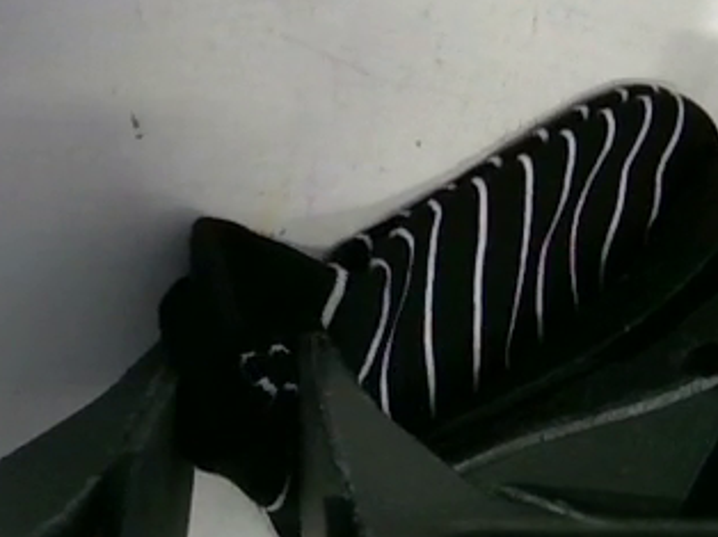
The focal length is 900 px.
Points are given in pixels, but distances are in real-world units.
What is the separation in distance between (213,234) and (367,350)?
0.042 metres

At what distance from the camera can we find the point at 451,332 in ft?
0.592

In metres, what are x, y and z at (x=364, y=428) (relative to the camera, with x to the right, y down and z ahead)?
(0.001, 0.018, 0.101)

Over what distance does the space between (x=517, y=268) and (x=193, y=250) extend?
0.075 meters

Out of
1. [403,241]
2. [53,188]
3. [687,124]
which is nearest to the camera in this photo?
[53,188]

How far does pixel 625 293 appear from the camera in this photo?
0.200 meters

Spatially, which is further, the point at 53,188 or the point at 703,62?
the point at 703,62

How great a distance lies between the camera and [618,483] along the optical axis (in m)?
0.184

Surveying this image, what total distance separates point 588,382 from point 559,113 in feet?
0.183

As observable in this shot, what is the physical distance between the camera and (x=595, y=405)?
0.176m

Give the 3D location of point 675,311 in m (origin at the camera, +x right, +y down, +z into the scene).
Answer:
(0.065, 0.009, 0.191)

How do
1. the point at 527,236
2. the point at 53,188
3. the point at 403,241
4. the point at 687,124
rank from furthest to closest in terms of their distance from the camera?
the point at 687,124 > the point at 527,236 > the point at 403,241 > the point at 53,188

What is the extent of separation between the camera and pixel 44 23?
0.370 feet

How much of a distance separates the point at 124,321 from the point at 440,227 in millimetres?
63

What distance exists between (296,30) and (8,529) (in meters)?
0.093

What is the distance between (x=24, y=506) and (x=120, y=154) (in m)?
0.065

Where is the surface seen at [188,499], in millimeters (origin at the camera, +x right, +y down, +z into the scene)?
(-31, 42, 162)

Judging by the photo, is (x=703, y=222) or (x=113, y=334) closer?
(x=113, y=334)

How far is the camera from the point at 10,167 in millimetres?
118

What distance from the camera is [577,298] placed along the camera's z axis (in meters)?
0.202

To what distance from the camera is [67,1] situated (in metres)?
0.113

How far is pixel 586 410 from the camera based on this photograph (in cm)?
17.6
